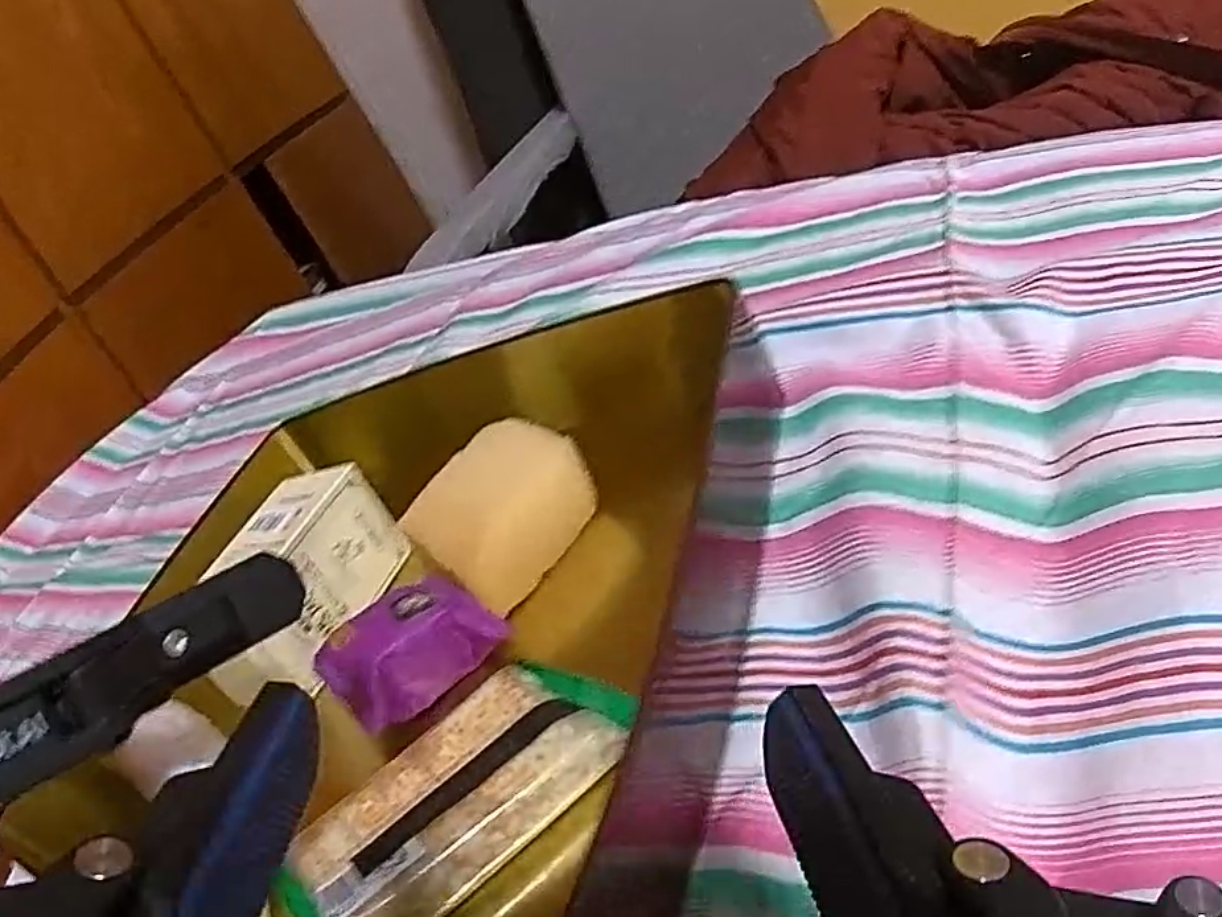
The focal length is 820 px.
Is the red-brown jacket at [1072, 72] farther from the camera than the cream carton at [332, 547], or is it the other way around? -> the red-brown jacket
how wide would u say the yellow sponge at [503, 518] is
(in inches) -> approximately 2.7 in
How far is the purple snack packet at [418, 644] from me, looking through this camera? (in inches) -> approximately 10.5 in
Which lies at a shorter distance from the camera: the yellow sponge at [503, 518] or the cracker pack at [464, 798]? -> the cracker pack
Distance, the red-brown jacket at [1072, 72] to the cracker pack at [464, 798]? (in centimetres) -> approximately 59.2 cm
